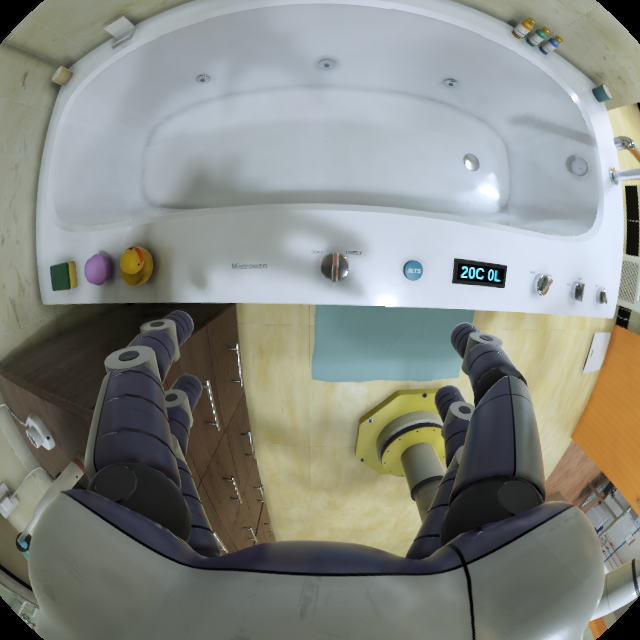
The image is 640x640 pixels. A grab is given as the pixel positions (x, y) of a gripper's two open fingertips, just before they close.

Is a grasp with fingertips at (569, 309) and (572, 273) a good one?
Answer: No

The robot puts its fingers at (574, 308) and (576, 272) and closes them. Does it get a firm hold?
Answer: Yes

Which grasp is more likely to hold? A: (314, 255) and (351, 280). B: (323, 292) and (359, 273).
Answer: A

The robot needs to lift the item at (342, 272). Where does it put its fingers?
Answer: [[314, 273], [353, 257]]

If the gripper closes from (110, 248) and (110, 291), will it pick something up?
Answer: No

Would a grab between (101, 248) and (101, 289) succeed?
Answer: Yes

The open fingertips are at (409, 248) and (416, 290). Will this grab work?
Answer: Yes

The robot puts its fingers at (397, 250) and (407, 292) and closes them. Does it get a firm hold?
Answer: No

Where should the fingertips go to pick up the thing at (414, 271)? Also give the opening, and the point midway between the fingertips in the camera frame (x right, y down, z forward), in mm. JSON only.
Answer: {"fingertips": [[408, 286], [417, 253]], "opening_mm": 57, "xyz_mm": [153, -82, 396]}

